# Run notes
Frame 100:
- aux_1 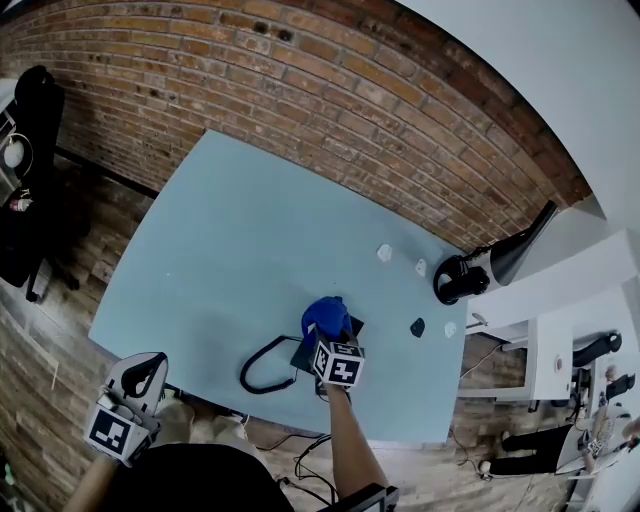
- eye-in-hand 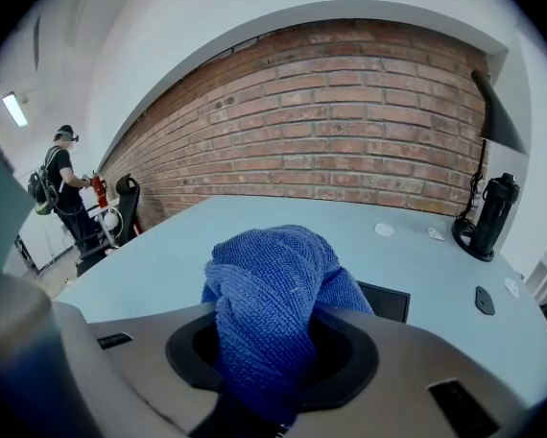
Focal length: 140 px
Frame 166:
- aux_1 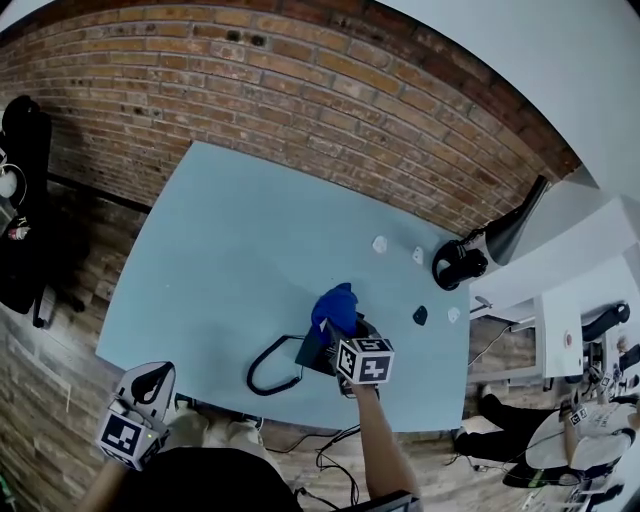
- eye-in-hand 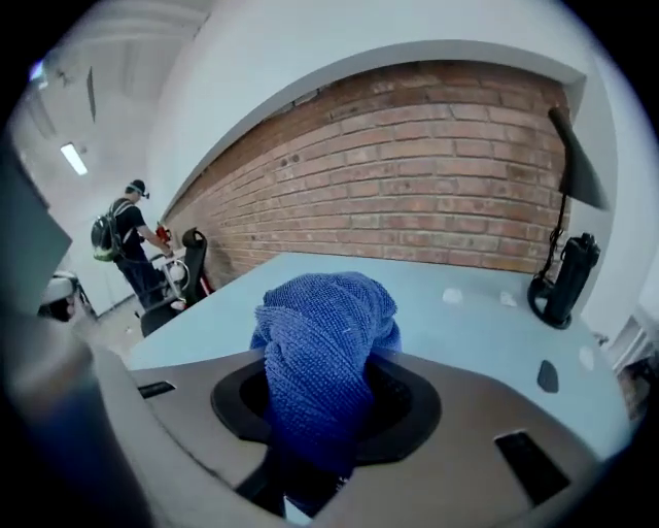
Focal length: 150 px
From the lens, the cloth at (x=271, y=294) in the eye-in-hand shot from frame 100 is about 0.07 m away.
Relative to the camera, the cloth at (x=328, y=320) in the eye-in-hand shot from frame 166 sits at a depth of 0.07 m.
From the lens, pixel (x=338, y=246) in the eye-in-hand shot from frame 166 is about 0.67 m away.
